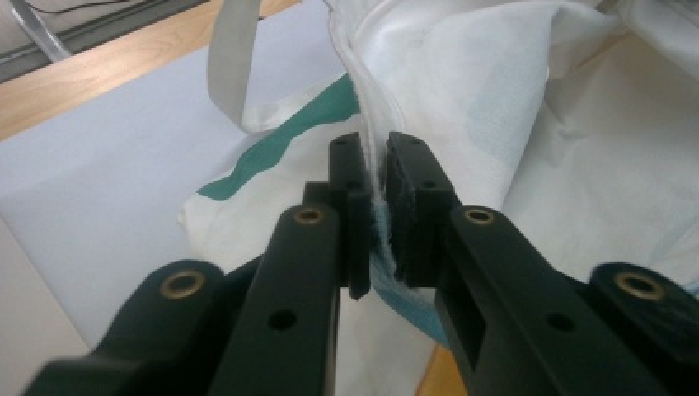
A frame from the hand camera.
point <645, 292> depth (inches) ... 2.4
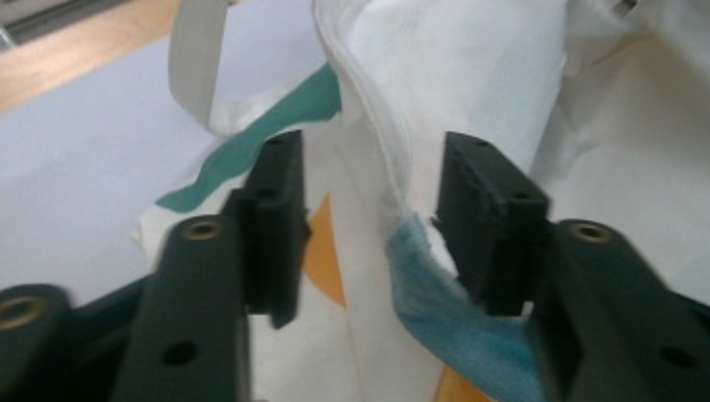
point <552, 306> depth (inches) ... 3.0
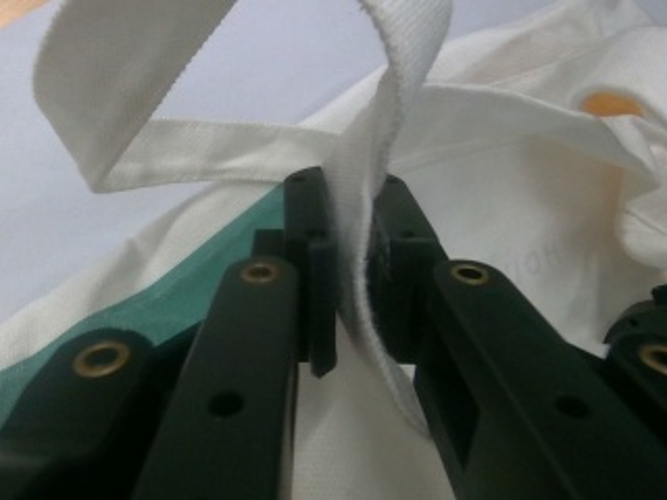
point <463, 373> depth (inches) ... 2.7
